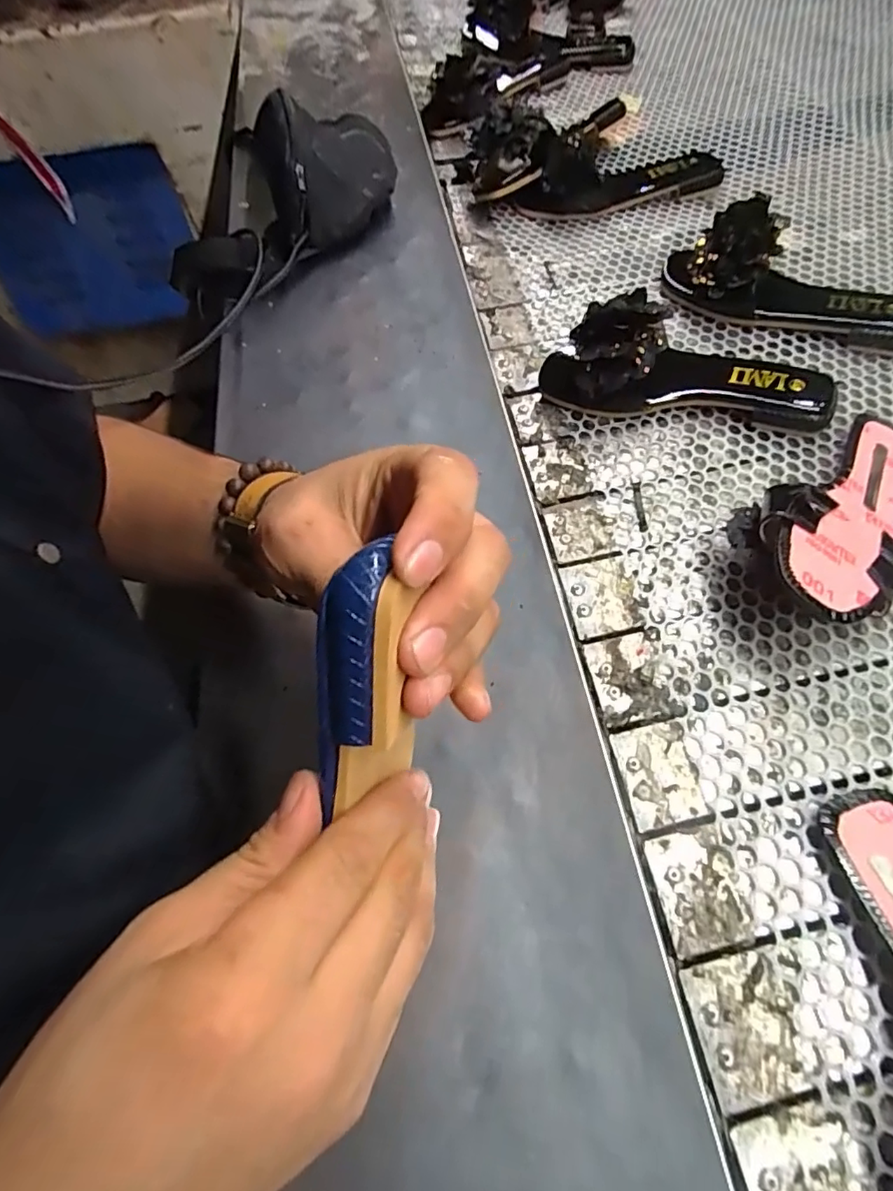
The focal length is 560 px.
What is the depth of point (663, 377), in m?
0.439
